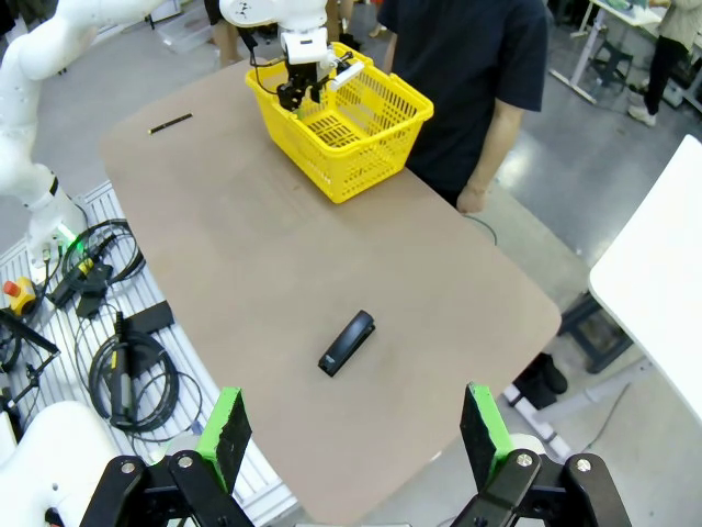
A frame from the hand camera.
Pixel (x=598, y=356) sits 151 centimeters from the camera.
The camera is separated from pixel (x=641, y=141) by 253 centimeters.
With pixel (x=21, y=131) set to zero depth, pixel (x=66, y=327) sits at 20 centimeters.
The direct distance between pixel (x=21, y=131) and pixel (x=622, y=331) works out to 230 centimeters.
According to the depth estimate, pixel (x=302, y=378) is 65 centimeters from the camera.
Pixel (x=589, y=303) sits 149 centimeters from the camera.
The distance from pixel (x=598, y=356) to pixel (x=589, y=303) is 26 centimeters.
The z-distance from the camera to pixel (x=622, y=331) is 157 centimeters.
